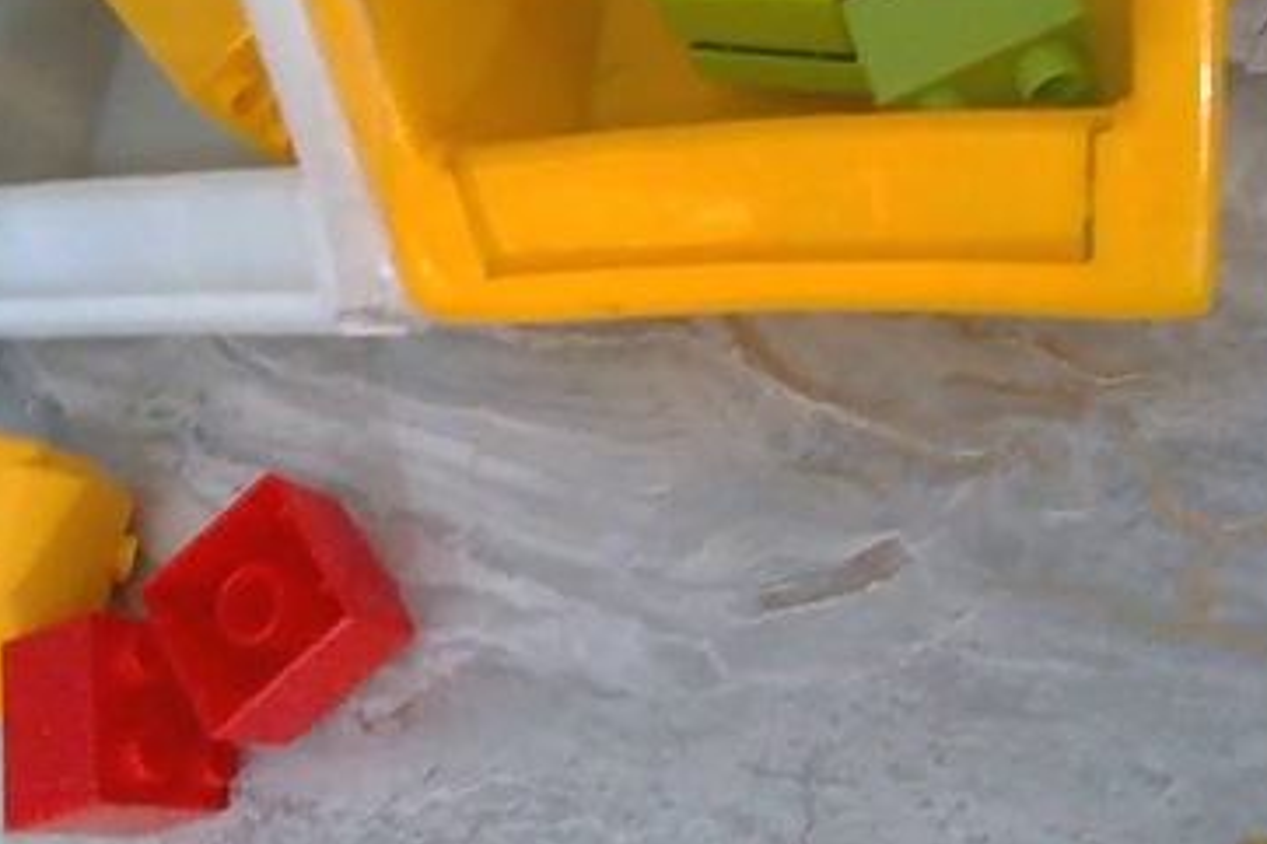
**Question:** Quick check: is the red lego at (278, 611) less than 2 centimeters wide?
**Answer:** No.

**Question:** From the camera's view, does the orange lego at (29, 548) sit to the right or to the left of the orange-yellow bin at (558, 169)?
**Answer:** Left.

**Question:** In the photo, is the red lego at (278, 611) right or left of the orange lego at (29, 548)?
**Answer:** Right.

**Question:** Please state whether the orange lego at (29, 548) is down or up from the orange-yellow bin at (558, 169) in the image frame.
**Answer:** Down.

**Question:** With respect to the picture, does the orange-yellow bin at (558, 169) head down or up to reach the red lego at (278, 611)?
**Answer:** Down.

